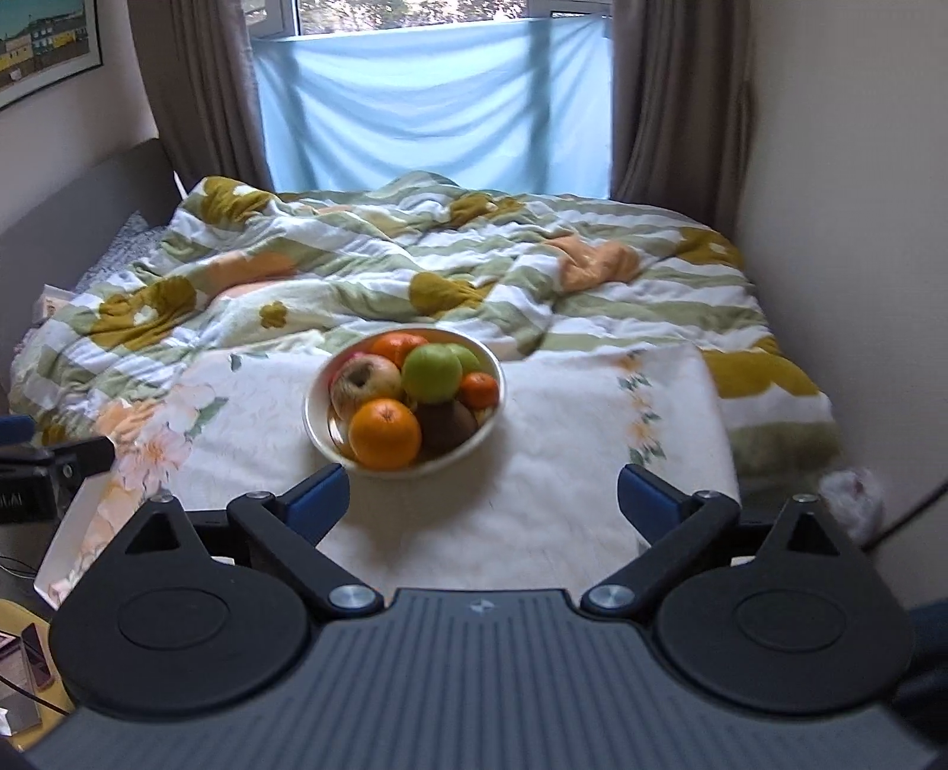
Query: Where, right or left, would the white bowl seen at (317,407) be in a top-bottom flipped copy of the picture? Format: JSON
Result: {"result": "left"}
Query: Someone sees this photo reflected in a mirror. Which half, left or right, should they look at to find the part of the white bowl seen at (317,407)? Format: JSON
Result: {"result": "right"}
